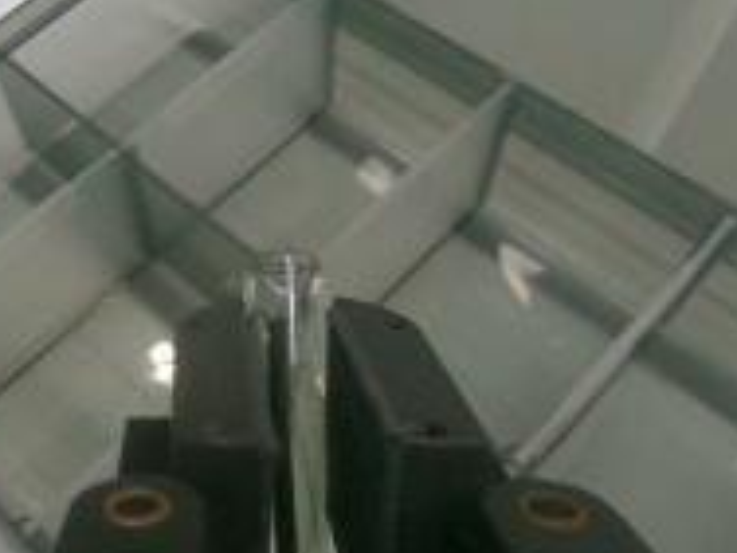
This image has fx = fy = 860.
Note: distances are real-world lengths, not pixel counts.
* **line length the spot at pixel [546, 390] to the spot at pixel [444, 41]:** 8cm
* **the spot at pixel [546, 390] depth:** 19cm
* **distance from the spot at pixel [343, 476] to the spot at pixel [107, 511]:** 3cm
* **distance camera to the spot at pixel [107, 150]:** 17cm
